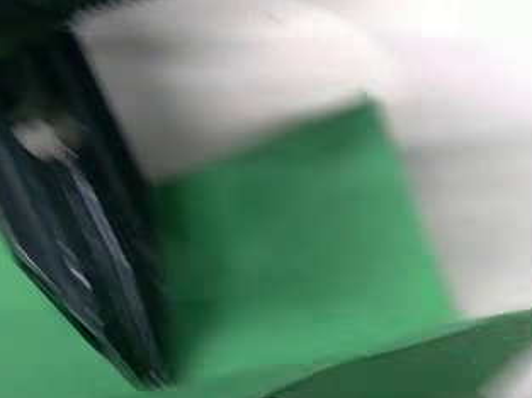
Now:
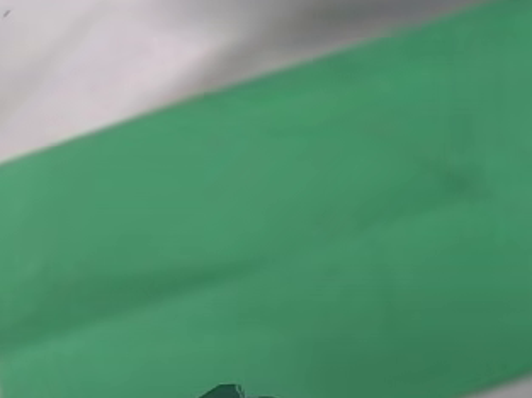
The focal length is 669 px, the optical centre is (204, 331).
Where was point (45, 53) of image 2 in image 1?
out of view
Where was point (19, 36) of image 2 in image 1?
out of view
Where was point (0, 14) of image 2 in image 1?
out of view
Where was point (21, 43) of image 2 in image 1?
out of view
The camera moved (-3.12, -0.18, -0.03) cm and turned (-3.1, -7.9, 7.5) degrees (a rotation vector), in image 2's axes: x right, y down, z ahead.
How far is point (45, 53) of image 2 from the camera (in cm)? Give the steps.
Same point in image 1: out of view, so can't triangulate
Depth by eye ≈ 19.2 cm
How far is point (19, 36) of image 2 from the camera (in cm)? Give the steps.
Same point in image 1: out of view, so can't triangulate
Depth by eye ≈ 19.8 cm
